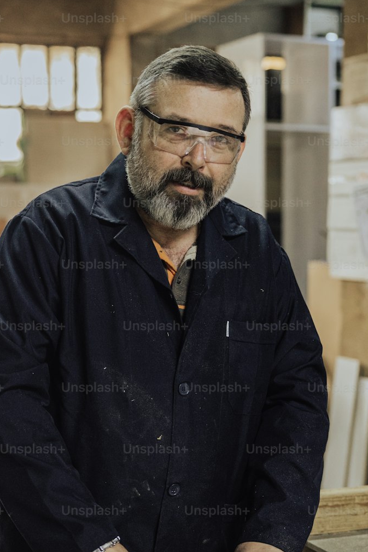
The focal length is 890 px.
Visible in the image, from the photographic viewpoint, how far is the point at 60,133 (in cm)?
801

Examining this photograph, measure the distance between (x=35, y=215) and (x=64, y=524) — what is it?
59 centimetres

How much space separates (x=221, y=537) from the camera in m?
1.83

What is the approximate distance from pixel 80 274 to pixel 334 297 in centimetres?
324

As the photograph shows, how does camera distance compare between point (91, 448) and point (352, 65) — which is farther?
point (352, 65)

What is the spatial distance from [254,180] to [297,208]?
2.04 ft

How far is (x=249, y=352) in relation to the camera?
1.83 meters

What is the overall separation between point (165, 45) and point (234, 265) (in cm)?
636

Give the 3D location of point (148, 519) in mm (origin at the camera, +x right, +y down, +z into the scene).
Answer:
(-69, 471, 1727)

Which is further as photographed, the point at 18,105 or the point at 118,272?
the point at 18,105

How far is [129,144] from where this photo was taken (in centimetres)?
183

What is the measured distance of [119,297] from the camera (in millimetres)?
1726

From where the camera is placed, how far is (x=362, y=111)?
4428 millimetres

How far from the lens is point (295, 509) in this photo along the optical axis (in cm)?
171

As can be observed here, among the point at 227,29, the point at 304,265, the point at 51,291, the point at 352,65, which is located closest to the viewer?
the point at 51,291

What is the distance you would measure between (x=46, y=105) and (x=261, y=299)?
6.82m

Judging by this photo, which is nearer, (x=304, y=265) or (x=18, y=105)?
(x=304, y=265)

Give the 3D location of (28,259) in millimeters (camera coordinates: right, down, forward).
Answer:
(-290, -31, 1668)

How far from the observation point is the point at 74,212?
5.77 ft

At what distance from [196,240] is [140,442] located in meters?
0.44

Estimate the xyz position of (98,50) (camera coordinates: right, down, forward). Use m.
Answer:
(-0.80, -2.11, 8.40)

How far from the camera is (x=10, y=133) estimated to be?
8.07 meters

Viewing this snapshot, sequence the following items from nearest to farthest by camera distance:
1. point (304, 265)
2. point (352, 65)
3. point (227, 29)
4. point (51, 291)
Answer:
point (51, 291)
point (352, 65)
point (304, 265)
point (227, 29)
